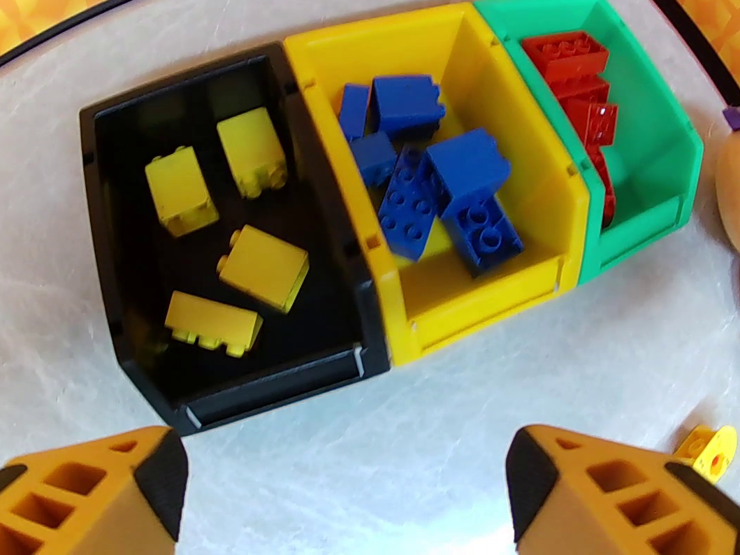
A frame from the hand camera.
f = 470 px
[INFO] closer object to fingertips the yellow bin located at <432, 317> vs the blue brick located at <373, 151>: The yellow bin.
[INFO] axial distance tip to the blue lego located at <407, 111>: 214 mm.
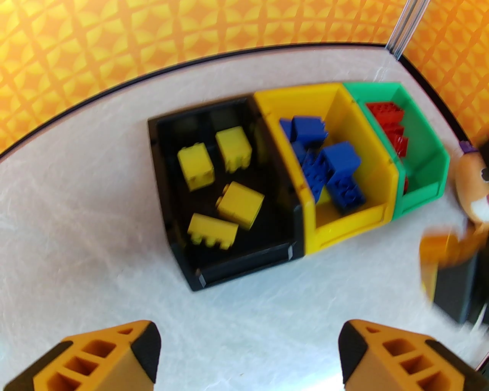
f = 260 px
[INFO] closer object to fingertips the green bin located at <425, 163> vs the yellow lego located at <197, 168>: The yellow lego.
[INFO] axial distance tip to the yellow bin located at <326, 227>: 146 mm.
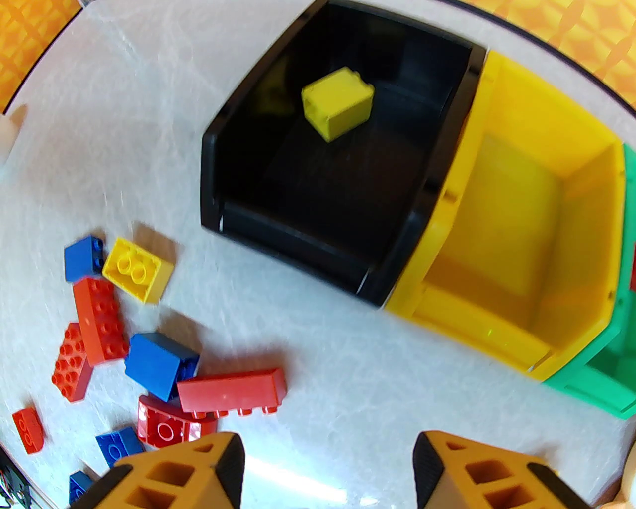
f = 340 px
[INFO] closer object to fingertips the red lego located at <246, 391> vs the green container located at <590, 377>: The red lego.
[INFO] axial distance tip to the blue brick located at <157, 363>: 83 mm.
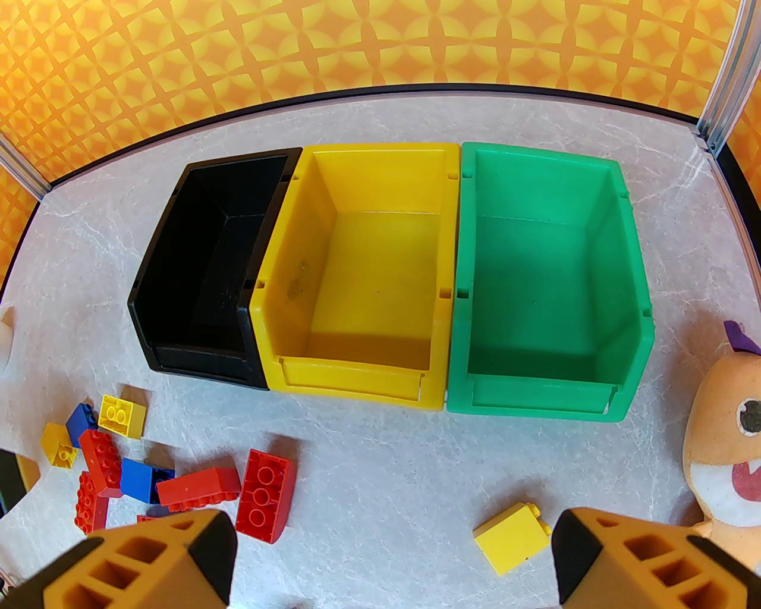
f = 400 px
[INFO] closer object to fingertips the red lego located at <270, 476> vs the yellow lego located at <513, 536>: The yellow lego.
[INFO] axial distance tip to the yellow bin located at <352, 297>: 232 mm.
